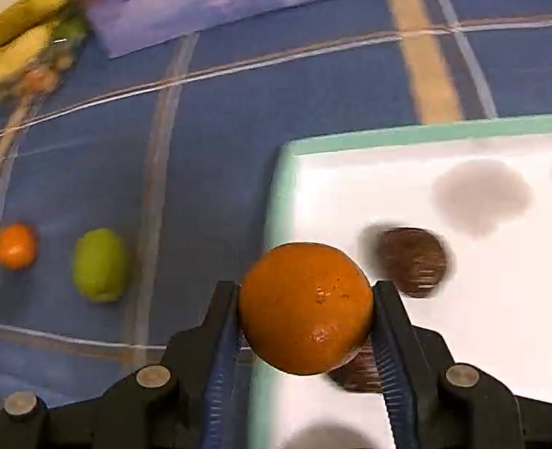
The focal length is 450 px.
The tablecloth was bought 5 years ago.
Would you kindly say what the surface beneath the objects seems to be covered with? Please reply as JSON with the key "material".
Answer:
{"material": "fabric"}
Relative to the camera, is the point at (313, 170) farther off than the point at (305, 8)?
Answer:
No.
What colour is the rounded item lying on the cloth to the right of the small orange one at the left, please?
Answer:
It is green.
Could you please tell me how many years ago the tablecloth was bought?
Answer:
The tablecloth was bought 5 years ago.
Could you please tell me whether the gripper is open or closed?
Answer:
The gripper is partly open, with its fingers apart around a round item.
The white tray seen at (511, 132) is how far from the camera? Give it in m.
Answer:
0.229 metres.
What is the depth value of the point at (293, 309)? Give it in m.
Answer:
0.103 metres.
